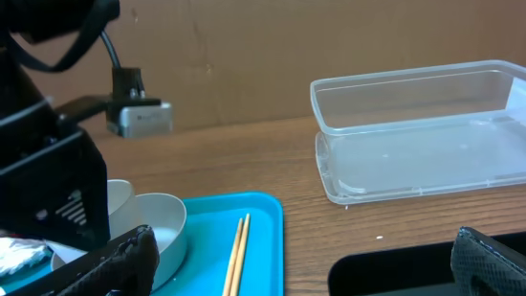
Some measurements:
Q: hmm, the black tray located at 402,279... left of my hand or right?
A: right
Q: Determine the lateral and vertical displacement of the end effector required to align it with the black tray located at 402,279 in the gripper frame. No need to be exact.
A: right 0.09 m; down 0.16 m
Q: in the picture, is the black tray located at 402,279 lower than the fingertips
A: yes
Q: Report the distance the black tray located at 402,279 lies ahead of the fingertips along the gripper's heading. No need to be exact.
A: 0.12 m
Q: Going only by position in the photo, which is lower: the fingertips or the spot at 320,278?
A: the spot at 320,278
